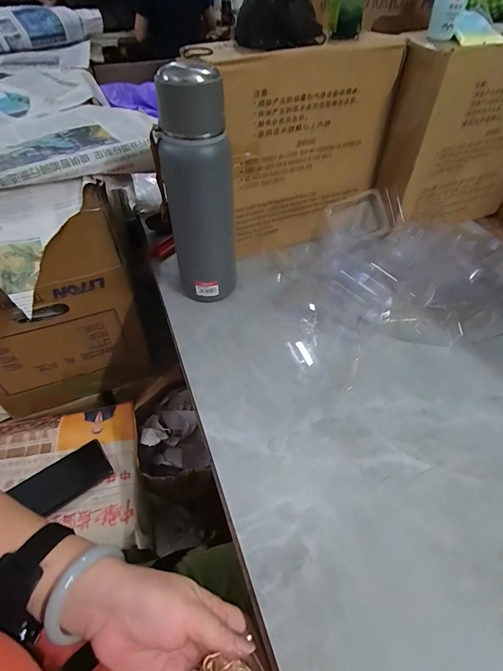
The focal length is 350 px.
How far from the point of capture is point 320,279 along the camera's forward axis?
554 mm

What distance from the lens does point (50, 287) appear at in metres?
0.578

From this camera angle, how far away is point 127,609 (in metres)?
0.259

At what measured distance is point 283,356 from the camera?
0.452 metres

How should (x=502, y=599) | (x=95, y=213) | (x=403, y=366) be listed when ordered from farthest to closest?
(x=95, y=213)
(x=403, y=366)
(x=502, y=599)

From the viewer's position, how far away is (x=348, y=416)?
1.301 feet

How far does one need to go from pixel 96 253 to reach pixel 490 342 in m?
0.596

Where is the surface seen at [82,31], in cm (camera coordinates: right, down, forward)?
(-50.7, -91.4, 105.9)

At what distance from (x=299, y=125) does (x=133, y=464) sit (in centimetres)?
61.4

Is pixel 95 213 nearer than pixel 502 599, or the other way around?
pixel 502 599

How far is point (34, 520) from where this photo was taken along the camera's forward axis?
31.1 centimetres

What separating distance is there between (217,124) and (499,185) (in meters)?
0.577

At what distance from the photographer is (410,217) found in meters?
0.607

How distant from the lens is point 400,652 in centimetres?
26.5

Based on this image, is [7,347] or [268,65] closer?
[268,65]

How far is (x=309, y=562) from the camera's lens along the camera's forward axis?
11.88 inches

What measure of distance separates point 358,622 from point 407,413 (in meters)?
0.207

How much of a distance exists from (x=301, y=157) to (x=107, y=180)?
279mm

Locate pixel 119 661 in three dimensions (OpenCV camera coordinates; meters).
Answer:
(-0.095, 0.234, 0.252)

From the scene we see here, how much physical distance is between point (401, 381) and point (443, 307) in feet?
0.500

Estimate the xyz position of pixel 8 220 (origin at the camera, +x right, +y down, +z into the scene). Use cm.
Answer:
(-29.7, -14.1, 43.1)

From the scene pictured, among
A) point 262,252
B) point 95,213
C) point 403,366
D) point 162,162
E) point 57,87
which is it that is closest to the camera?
point 162,162

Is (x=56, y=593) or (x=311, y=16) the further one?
(x=311, y=16)
